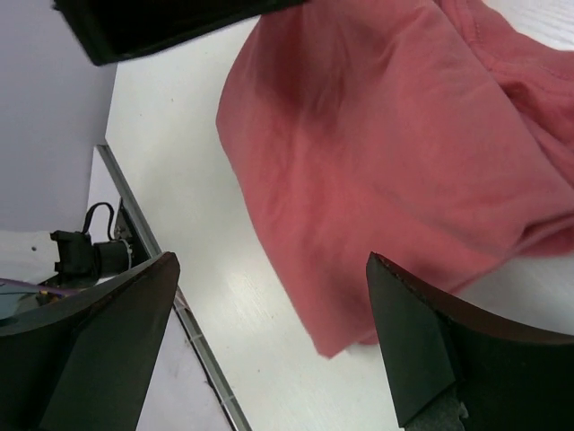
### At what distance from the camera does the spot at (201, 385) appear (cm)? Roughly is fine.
It's roughly 47 cm from the lens.

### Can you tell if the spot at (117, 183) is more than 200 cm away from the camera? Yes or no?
no

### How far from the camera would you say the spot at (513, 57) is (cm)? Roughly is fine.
Estimated at 17 cm.

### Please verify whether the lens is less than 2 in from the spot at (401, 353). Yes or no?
no

